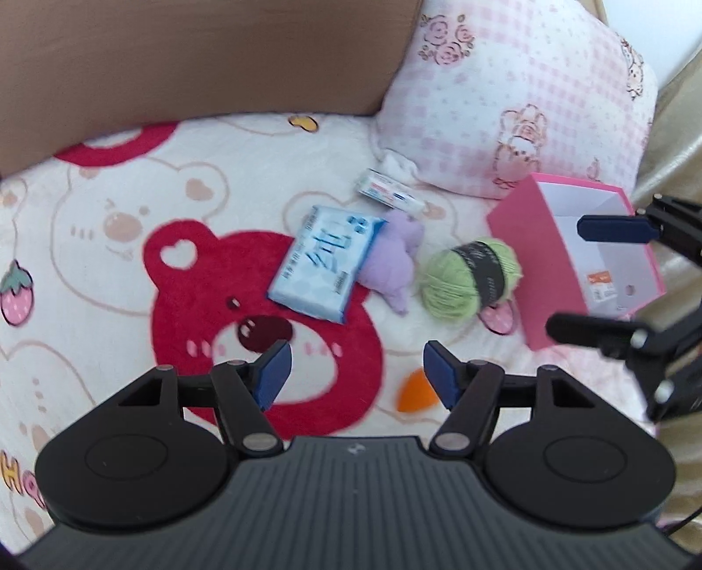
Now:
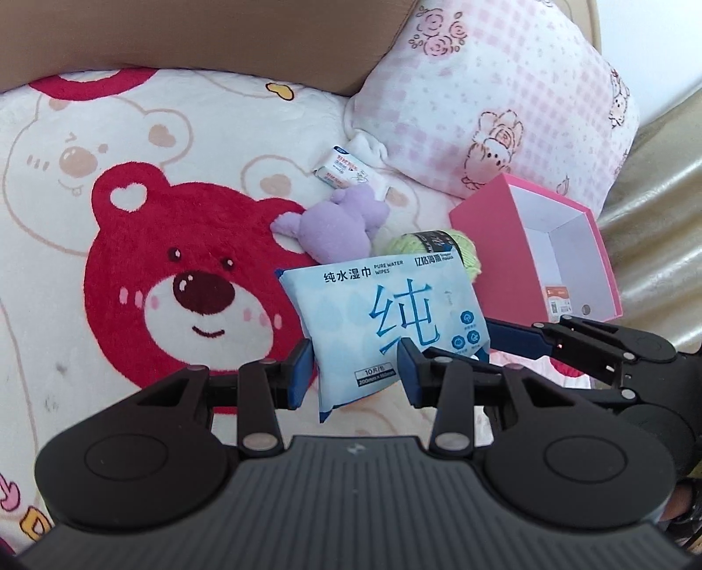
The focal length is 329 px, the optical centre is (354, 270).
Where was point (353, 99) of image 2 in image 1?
[376, 119]
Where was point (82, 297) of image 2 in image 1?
[152, 354]
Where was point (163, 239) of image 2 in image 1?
[219, 289]
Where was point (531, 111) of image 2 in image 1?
[550, 100]
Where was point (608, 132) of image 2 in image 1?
[629, 104]
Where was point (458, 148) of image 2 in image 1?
[485, 153]
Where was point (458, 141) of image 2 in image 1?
[484, 146]
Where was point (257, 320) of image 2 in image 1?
[318, 352]
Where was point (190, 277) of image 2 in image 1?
[250, 322]
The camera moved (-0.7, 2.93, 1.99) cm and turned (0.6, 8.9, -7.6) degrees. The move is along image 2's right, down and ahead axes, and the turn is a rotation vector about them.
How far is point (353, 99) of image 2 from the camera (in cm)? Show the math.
Match in image 1: (376, 119)
Lens distortion: too large to triangulate
Estimated depth: about 40.4 cm
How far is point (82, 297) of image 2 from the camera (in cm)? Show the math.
Match in image 1: (152, 354)
Lens distortion: too large to triangulate
Estimated depth: about 20.2 cm
